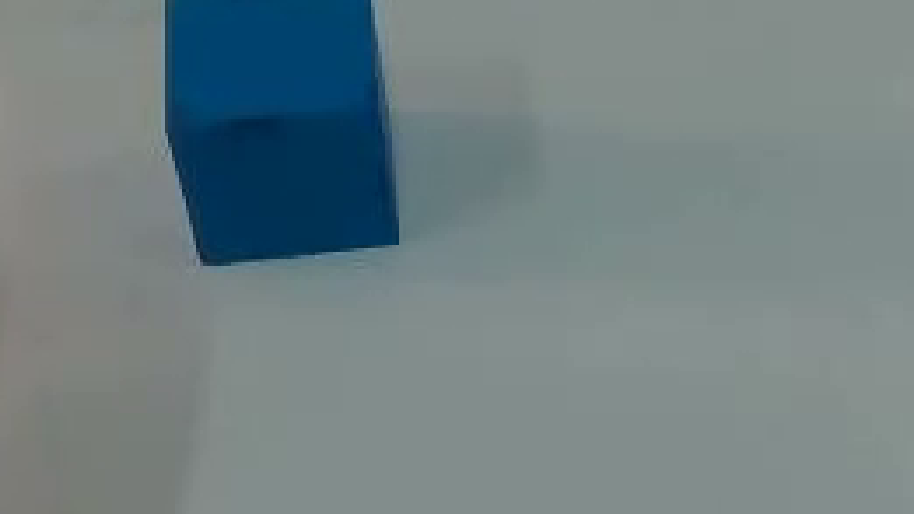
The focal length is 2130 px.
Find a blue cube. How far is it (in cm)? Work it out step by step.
Pixel: (278, 117)
Opposite edges: (165, 127), (381, 104)
Span in pixels = sqrt((381 - 165)^2 + (127 - 104)^2) = 217 px
True span ≈ 4.9 cm
Distance from the camera = focal length * true span / span in pixels = 2130 * 4.9 / 217 = 48.1 cm
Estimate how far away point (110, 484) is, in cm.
48.3
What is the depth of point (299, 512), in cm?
47.7
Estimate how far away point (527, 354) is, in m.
0.505
